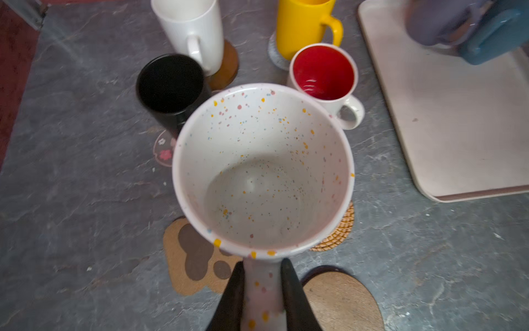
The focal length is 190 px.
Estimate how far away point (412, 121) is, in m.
0.31
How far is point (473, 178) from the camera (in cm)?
28.1
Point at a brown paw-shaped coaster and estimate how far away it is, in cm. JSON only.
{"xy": [201, 266], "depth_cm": 24.6}
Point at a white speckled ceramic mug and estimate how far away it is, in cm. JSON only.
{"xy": [293, 145], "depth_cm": 12.9}
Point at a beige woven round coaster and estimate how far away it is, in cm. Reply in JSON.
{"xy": [335, 239], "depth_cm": 25.4}
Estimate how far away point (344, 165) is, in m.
0.09
